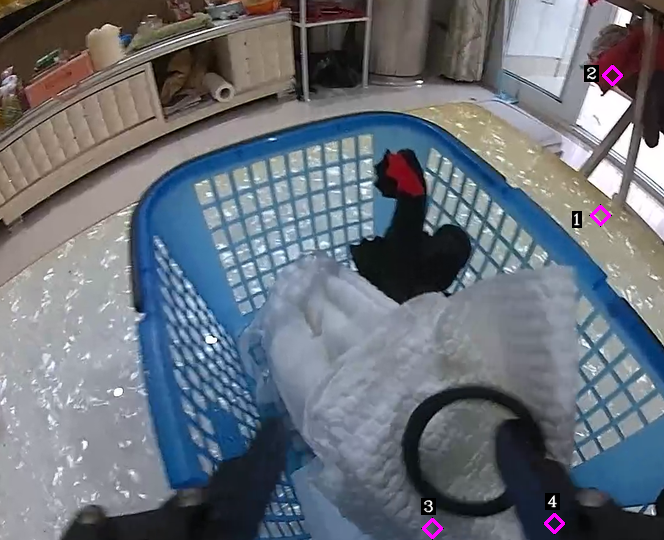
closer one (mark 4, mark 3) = mark 4
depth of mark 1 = 355 millimetres
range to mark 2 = 474 millimetres
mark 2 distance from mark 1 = 374 millimetres
